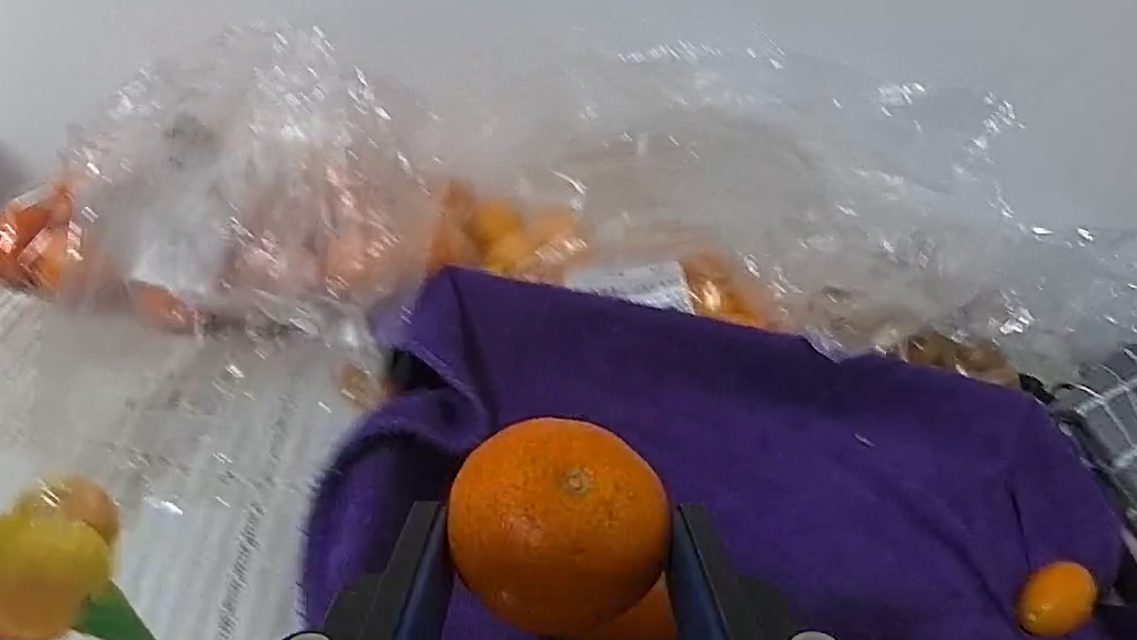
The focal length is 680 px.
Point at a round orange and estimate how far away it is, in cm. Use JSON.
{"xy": [554, 507], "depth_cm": 10.7}
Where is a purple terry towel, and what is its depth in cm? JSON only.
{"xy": [896, 497], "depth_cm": 26.7}
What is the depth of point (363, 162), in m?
0.266
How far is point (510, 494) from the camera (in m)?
0.109
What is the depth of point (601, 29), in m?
0.334
